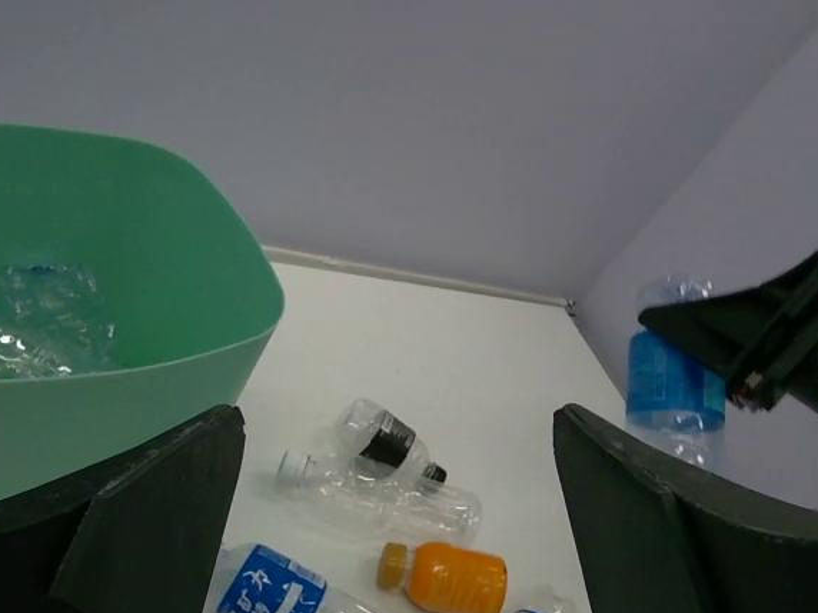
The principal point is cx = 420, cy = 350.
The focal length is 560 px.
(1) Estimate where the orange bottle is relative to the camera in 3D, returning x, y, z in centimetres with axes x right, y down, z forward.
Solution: (3.2, 21.3, 51.3)
